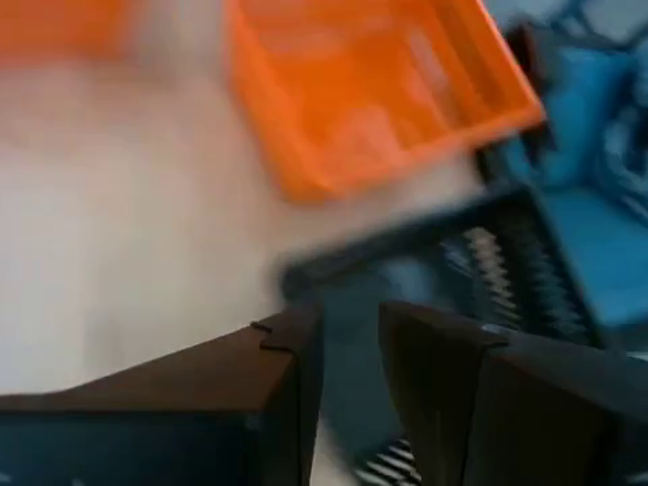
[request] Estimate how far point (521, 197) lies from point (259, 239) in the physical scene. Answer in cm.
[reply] The straight-line distance between point (259, 239) and point (521, 197) is 15.8 centimetres.
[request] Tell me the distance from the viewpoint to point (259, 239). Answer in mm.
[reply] Relative to the camera, point (259, 239) sits at a depth of 230 millimetres.
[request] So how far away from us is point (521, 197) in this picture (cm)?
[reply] The distance between the lens and point (521, 197) is 26.5 centimetres.
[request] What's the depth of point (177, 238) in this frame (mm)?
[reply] Along the camera's viewing axis, point (177, 238) is 211 millimetres out.
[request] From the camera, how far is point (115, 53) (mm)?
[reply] In this image, the depth of point (115, 53) is roughly 222 millimetres.
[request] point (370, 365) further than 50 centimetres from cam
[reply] no
